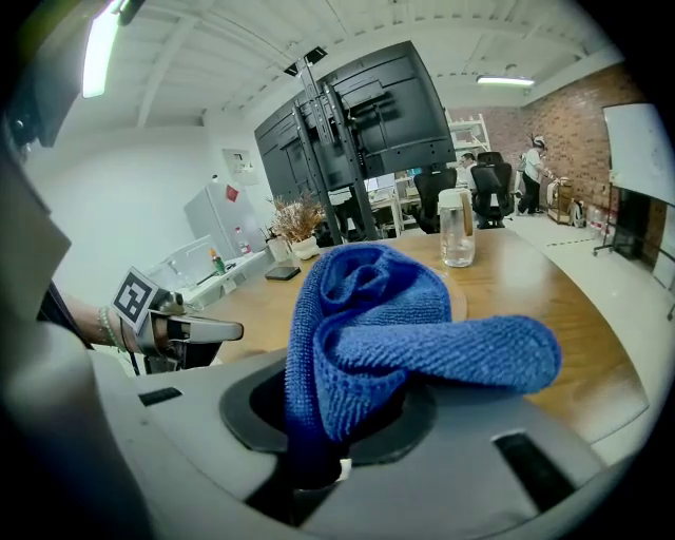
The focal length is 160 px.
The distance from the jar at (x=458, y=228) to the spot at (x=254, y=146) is 2.97m.
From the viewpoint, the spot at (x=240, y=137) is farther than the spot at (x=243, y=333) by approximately 1.57m.
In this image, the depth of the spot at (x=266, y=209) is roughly 2.27m.
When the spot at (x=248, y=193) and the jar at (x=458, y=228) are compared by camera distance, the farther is the spot at (x=248, y=193).
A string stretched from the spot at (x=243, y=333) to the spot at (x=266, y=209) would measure 2.48m.
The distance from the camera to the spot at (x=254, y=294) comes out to 0.50m.
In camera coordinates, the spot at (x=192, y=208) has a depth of 1.28m.
